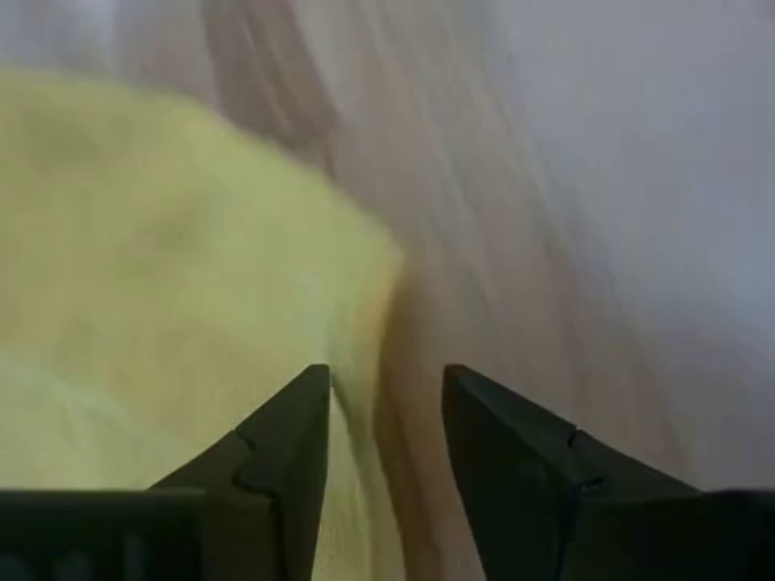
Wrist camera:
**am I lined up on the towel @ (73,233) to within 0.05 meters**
No

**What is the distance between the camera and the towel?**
Around 0.183 meters

